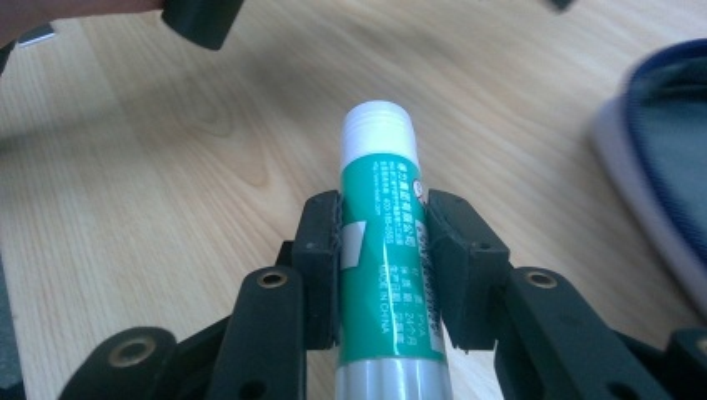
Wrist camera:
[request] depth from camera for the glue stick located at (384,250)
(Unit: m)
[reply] ~0.085 m.
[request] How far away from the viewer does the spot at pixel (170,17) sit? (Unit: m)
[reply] ~0.141 m.
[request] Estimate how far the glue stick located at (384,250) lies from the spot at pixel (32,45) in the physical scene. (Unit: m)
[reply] ~0.262 m.
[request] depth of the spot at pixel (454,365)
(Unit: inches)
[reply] ~4.5 in.
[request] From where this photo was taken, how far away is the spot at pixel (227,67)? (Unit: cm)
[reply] ~20.3 cm.
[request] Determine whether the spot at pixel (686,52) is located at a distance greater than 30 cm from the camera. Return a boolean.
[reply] False
